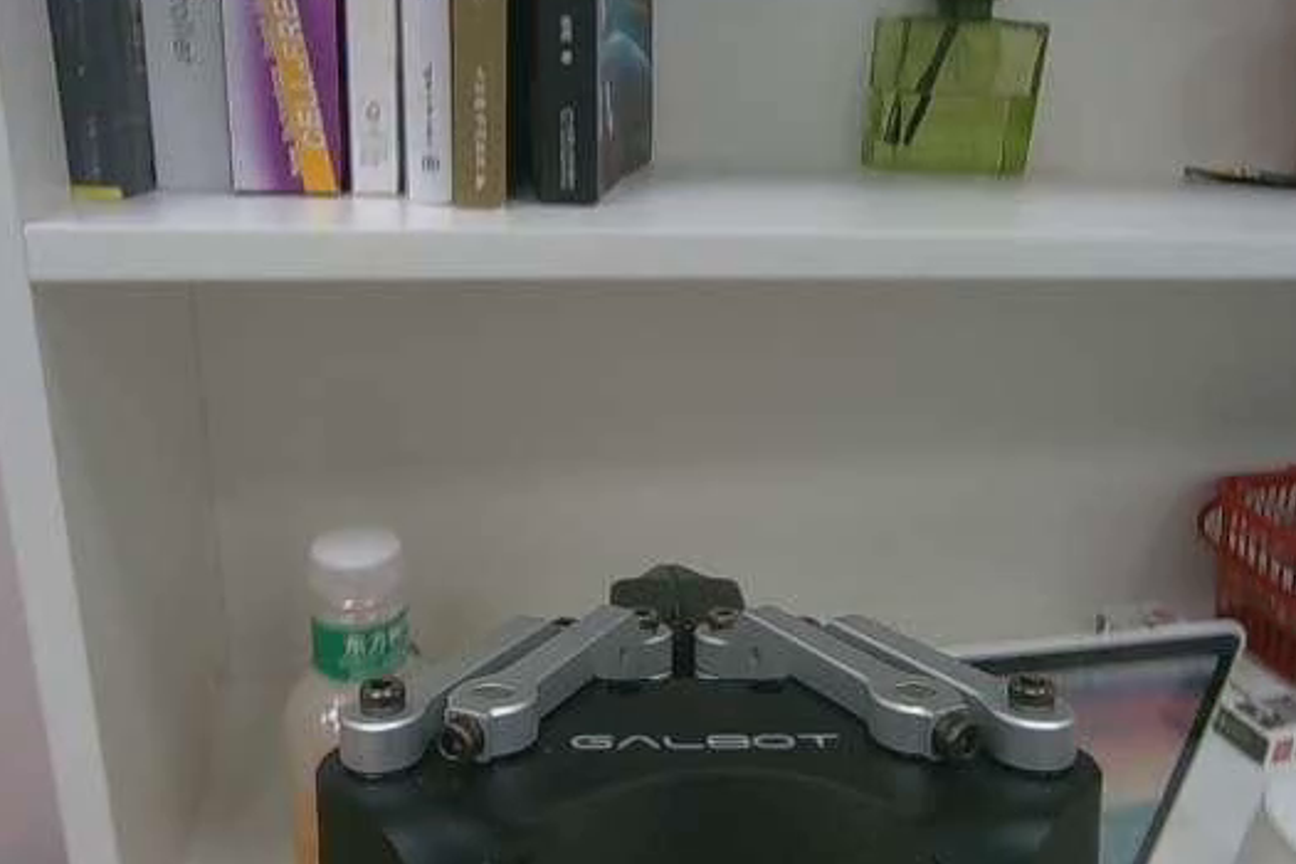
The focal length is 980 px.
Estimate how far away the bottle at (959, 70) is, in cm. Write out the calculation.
Real span ≈ 9.9 cm
Edges: (872, 63), (1039, 78)
Apparent span = √((1039 − 872)² + (78 − 63)²) = 168 px
Depth = focal length × real span / apparent span = 980 × 9.9 / 168 = 57.8 cm
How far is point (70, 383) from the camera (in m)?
0.346
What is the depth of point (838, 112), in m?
0.596
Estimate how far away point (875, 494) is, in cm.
69.4
